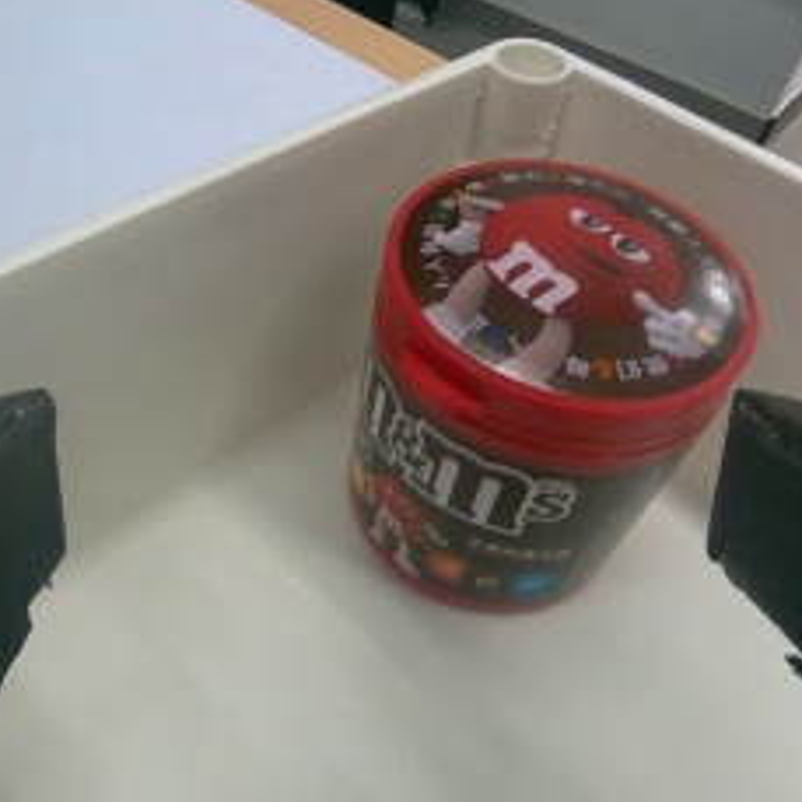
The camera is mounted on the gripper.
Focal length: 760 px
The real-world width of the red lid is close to 6.0 cm.
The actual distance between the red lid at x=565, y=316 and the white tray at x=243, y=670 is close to 9.6 cm.
